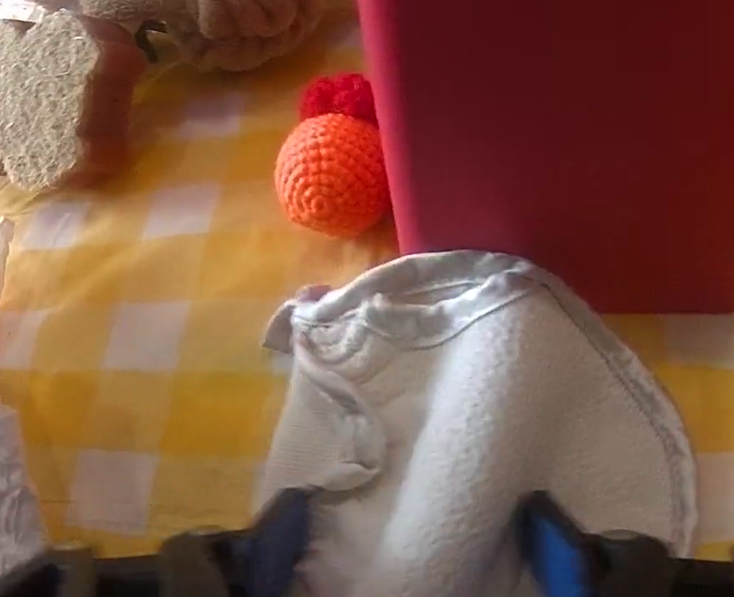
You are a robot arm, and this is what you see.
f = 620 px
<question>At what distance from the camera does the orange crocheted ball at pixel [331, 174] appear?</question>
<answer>186 millimeters.</answer>
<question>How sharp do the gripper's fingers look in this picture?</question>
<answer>Blurry and out of focus</answer>
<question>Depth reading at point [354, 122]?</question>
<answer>I'd say 191 millimeters.</answer>
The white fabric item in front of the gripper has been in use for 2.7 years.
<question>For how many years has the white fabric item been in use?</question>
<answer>The white fabric item has been in use for 2.7 years.</answer>
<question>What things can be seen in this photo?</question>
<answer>Crocheted ball, red box-like object, white fabric item, sponge-like block, checked tablecloth, gripper fingers</answer>
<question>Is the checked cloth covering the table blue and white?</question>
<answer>No, the checked cloth is yellow and white.</answer>
